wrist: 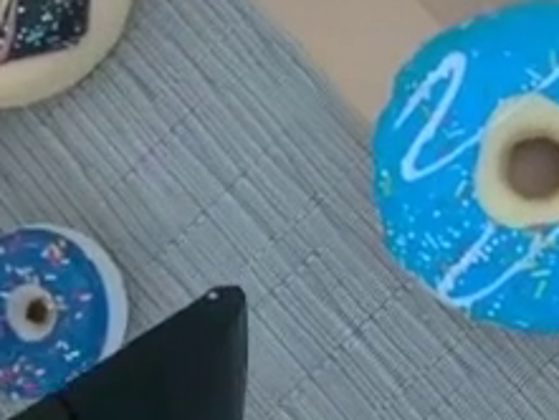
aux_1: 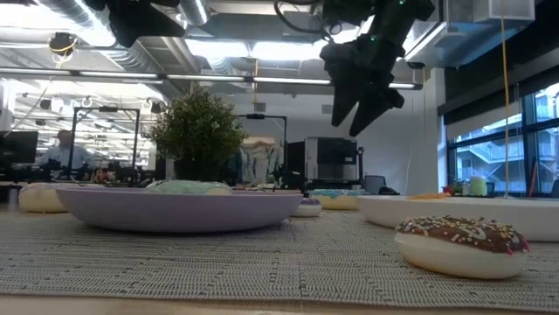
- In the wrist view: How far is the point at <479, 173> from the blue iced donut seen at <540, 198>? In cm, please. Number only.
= 1.8
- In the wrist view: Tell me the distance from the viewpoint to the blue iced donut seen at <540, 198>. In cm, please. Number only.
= 19.9
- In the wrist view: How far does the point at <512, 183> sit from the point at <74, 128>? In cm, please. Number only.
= 13.2
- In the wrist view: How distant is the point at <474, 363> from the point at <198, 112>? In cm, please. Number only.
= 10.8
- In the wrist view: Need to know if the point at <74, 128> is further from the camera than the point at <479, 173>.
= Yes
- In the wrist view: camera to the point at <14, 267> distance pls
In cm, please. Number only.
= 23.7
